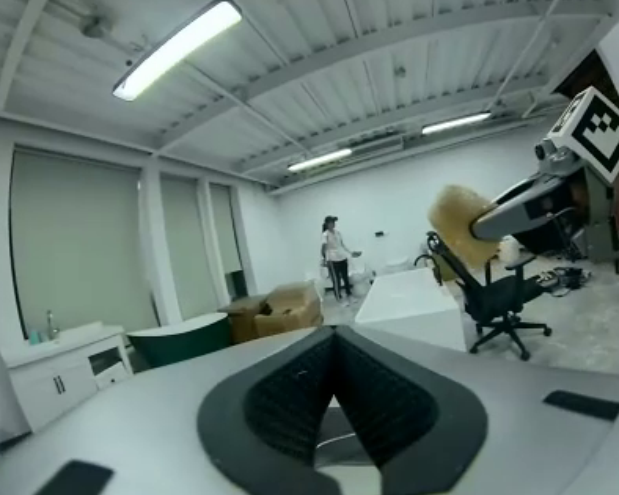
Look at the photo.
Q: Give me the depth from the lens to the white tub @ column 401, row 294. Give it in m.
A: 2.10 metres.
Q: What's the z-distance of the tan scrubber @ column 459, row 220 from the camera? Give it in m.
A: 0.23 metres.
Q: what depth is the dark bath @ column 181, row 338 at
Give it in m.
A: 2.14 metres.
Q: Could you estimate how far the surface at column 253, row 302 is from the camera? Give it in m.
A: 3.29 metres.
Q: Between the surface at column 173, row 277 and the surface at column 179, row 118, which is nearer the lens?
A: The surface at column 179, row 118.
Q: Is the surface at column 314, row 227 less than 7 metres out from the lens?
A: Yes.
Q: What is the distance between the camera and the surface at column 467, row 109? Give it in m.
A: 3.14 metres.
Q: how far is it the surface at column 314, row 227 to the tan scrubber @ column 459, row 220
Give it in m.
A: 4.99 metres.
